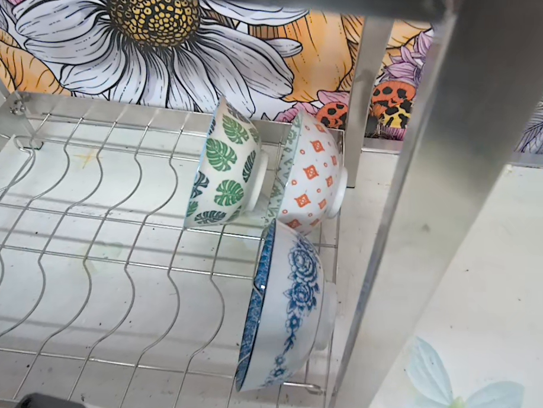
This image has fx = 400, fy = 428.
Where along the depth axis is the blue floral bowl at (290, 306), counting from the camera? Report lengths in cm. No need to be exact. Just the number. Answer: 25
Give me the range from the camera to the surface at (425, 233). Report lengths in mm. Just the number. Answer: 96
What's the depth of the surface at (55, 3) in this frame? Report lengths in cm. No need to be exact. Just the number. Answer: 48
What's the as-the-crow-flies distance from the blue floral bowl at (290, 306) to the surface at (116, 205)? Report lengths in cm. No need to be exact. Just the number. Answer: 28
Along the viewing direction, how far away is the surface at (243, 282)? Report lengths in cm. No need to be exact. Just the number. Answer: 40
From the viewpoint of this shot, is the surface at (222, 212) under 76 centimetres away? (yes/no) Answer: Yes
